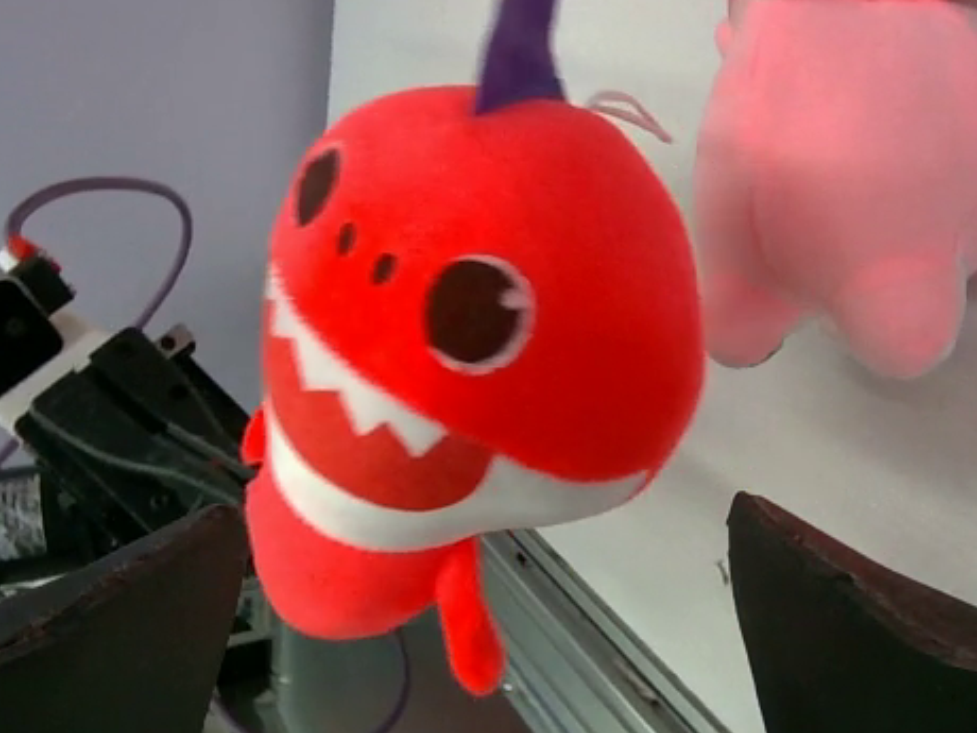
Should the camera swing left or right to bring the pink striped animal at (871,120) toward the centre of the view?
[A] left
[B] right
B

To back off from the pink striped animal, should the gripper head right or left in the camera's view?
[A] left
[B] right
A

